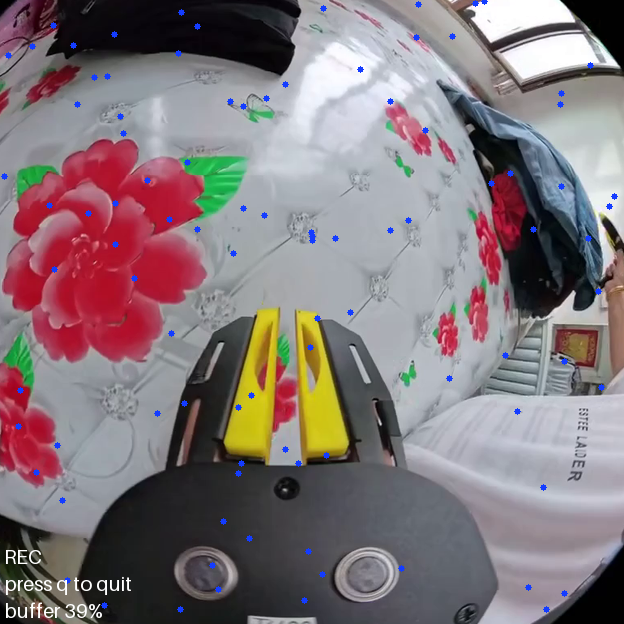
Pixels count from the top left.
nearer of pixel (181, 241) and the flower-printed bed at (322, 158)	Pixel (181, 241).
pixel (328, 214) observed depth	24 centimetres.
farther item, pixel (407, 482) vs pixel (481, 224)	Pixel (481, 224).
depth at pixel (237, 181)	19 centimetres.
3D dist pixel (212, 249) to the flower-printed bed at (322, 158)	18 centimetres.
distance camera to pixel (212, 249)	18 centimetres.
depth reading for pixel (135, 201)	14 centimetres.
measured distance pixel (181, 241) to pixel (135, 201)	6 centimetres.
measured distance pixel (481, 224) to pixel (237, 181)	62 centimetres.
